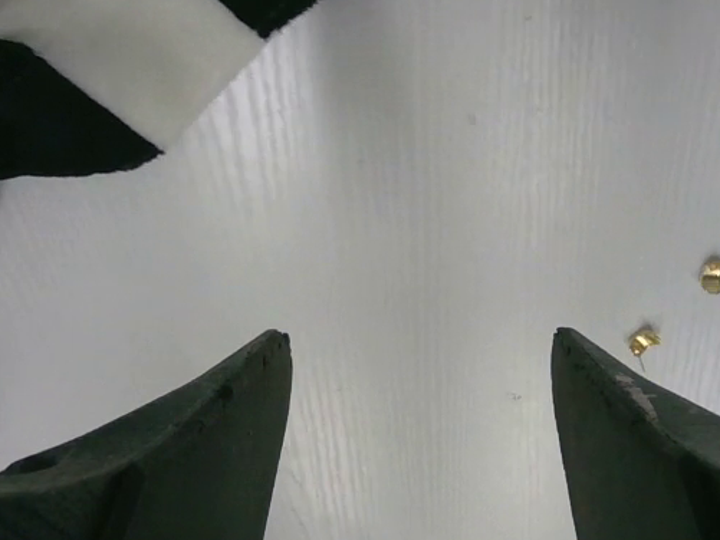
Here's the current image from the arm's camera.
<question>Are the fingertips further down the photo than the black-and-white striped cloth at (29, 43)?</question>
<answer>Yep.</answer>
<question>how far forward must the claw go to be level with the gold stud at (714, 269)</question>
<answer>Approximately 8.8 cm.</answer>
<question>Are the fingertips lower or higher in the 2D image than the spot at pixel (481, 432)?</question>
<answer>The fingertips are higher in the 2D image.</answer>
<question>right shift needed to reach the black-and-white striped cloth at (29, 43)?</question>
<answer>Nope.</answer>
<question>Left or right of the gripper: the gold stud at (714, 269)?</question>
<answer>Confirmed: right.</answer>
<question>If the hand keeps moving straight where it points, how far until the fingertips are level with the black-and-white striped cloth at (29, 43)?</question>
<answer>Roughly 8.8 cm.</answer>
